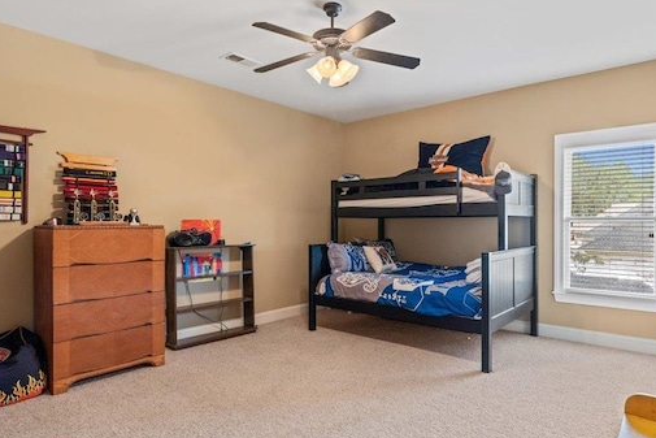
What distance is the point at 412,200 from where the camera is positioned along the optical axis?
3889 mm

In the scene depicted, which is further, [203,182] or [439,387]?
[203,182]

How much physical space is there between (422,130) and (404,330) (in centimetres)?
223

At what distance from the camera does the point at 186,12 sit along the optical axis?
279 centimetres

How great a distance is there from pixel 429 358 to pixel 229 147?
2.74 meters

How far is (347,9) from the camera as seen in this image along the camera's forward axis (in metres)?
2.71

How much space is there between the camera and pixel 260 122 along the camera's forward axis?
4.64 meters

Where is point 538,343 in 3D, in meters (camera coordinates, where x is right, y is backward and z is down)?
(1.86, -3.72, 1.10)

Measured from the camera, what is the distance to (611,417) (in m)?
2.30

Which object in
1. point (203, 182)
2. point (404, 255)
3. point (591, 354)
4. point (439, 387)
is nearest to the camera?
point (439, 387)

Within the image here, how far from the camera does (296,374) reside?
3042 mm

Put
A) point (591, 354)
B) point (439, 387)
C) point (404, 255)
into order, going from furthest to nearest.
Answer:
point (404, 255) → point (591, 354) → point (439, 387)

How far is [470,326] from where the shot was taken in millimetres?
3174

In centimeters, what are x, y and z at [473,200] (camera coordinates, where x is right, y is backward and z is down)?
(121, -353, -15)

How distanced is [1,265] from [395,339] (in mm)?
3081

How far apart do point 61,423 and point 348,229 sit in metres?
3.69

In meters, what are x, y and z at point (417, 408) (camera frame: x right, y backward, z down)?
(0.52, -2.46, 1.10)

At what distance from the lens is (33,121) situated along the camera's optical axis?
311 centimetres

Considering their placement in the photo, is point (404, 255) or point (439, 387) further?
point (404, 255)

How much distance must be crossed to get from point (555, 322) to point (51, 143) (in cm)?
445

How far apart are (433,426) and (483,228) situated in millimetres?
2562

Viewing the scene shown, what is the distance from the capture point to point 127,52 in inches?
136
